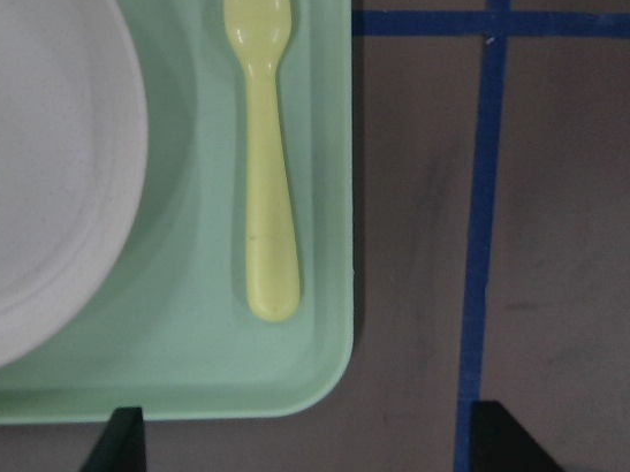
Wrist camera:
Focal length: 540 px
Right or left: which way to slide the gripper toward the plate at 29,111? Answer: Left.
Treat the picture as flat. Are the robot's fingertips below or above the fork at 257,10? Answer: Below.
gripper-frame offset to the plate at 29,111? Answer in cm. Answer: Left by 10.7 cm, up by 9.8 cm, forward by 6.5 cm.
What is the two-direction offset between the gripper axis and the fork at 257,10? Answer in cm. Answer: Left by 1.5 cm, up by 13.5 cm.
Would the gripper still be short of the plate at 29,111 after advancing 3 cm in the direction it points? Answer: Yes.
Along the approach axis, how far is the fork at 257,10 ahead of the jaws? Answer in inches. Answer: 2.4 in.
